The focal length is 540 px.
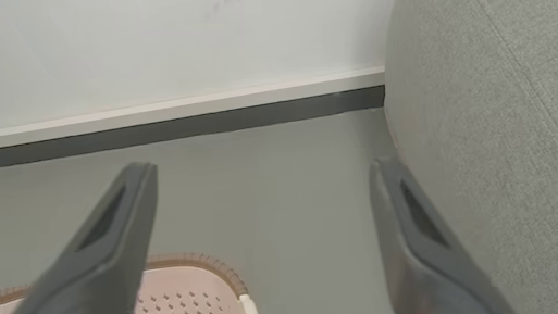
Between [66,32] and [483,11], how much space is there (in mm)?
524

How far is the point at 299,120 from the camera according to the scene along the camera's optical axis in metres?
0.826

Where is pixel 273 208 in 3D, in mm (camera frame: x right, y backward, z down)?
(-7, -723, 69)

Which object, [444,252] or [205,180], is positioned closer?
[444,252]

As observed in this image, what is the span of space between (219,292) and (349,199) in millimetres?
263

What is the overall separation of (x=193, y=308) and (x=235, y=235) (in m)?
0.168

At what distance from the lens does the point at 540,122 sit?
1.062 ft

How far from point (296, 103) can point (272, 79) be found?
5.5 centimetres

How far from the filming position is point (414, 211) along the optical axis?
103mm

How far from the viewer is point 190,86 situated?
769mm

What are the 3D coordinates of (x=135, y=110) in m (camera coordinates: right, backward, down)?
(-0.212, -0.784, -0.070)

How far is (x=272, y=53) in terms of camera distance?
2.431ft

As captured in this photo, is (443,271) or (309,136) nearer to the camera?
(443,271)

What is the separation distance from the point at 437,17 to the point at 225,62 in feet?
1.184

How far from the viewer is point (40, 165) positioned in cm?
83.5

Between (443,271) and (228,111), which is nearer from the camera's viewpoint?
(443,271)

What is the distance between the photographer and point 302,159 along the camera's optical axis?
776 millimetres

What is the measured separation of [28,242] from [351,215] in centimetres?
45.0

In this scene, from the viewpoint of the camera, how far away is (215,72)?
75.4cm

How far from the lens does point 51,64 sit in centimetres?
72.5

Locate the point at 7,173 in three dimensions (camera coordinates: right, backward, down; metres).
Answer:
(-0.430, -0.835, 0.025)
